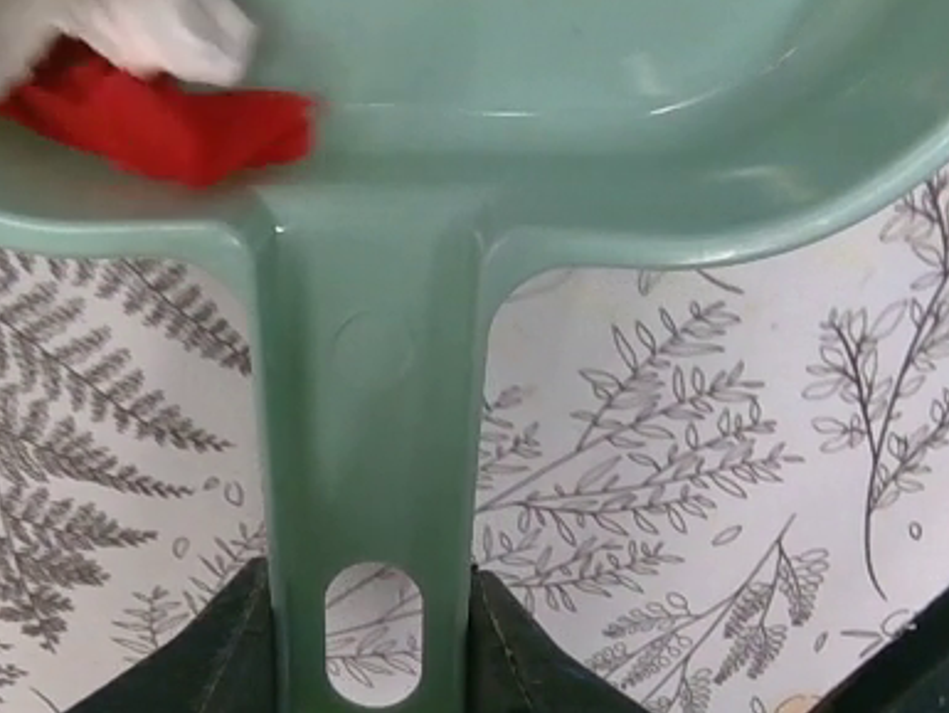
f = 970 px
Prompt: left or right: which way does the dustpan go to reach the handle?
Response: Left

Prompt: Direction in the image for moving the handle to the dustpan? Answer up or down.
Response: Up

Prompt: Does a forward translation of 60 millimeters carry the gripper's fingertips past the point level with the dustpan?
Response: Yes

